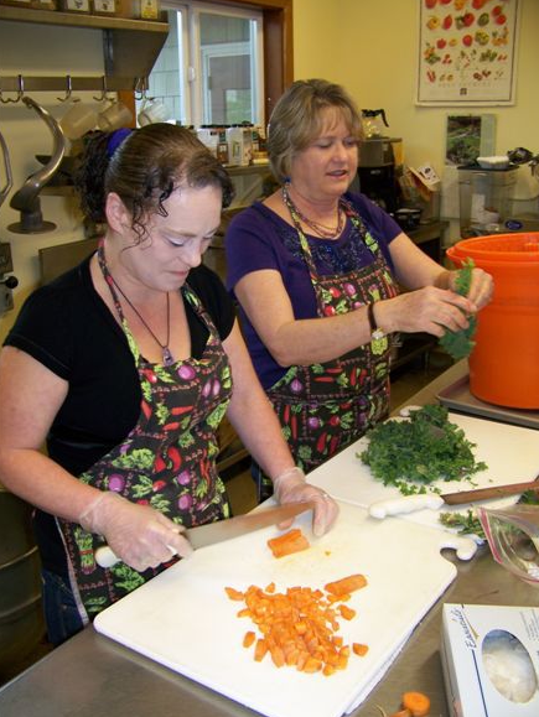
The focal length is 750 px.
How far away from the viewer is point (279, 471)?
143cm

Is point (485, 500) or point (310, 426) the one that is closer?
point (485, 500)

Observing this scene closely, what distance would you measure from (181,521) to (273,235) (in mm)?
706

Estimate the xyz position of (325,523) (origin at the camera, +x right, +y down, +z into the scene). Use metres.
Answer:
(0.09, 0.27, 1.24)

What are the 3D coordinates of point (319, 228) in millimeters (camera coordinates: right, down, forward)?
(118, -311, 1793)

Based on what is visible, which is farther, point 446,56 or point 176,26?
point 446,56

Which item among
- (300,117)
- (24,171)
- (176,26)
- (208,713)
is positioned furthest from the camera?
(176,26)

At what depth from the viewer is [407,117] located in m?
4.22

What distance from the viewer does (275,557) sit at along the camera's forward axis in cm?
117

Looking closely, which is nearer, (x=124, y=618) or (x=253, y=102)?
(x=124, y=618)

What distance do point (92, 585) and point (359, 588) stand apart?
0.48m

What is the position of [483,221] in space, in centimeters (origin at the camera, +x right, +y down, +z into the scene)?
(108, -69, 379)

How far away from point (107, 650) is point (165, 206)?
64 centimetres

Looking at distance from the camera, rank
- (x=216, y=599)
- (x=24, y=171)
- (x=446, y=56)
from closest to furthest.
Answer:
(x=216, y=599)
(x=24, y=171)
(x=446, y=56)

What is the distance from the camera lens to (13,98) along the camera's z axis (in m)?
2.25

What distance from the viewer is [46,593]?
4.41ft

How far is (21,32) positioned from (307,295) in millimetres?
1290

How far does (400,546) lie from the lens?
1.20 m

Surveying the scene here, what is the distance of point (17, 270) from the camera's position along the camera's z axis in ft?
7.78

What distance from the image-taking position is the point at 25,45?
2274 mm

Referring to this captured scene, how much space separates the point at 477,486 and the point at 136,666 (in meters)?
0.72

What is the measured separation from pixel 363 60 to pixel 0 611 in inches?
137

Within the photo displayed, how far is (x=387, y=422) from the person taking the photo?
1.59 m
